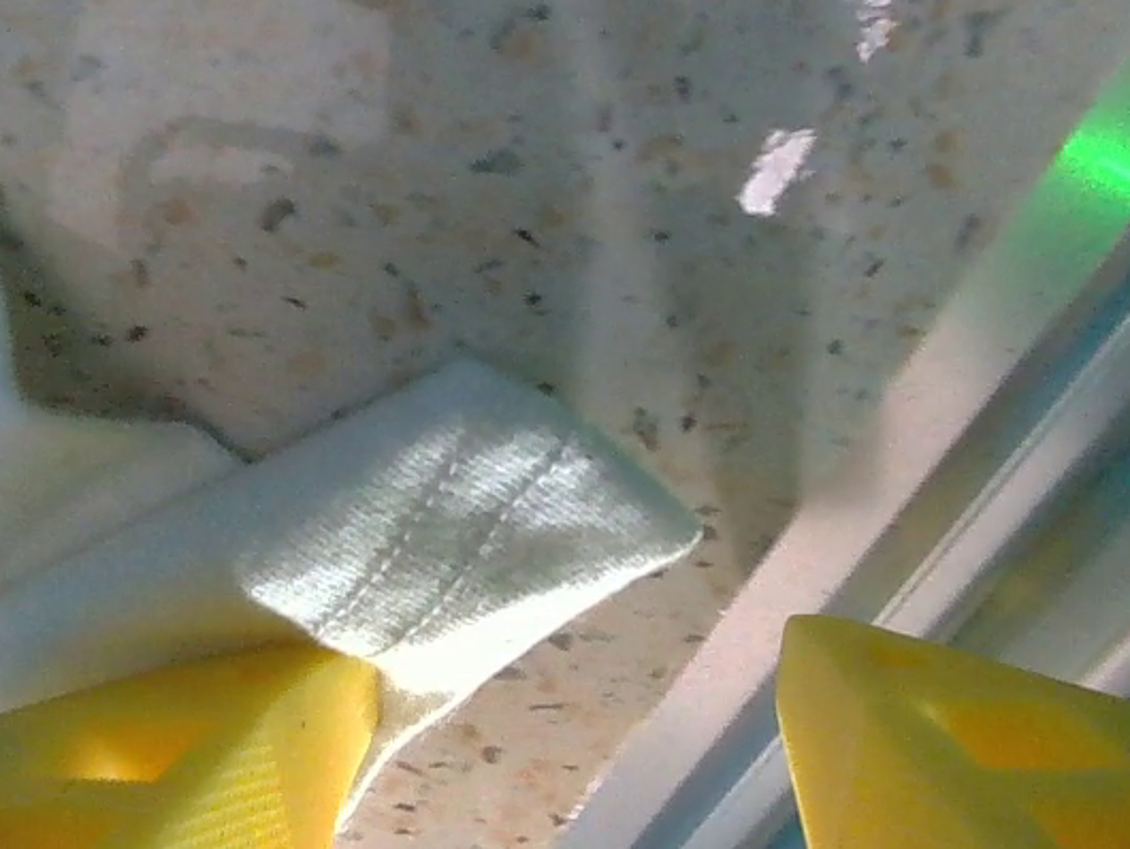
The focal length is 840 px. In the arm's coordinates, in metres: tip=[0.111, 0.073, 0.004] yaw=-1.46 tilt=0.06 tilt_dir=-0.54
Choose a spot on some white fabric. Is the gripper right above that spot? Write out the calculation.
White fabric: at (438, 532)
Spot straight below the gripper: (559, 660)
Offset right in the image ≈ -0.011 m
Offset up in the image ≈ 0.023 m
Image right, in the arm's axes = (cos(yaw), sin(yaw)) = (cos(-1.46), sin(-1.46)) = (0.111, -0.994)
Image up, in the arm's axes = (-sin(yaw), cos(yaw)) = (0.994, 0.111)
Move = offset right × image right + offset up × image up = -0.011 × (0.111, -0.994) + 0.023 × (0.994, 0.111) = (0.022, 0.013) m
Target = tip + move = (0.111, 0.073) + (0.022, 0.013) = (0.133, 0.086) m
Distance to move = √(0.022² + 0.013²) = 0.026 m
Lined up (within 0.02 m)? 0.026 ≥ 0.02, so no
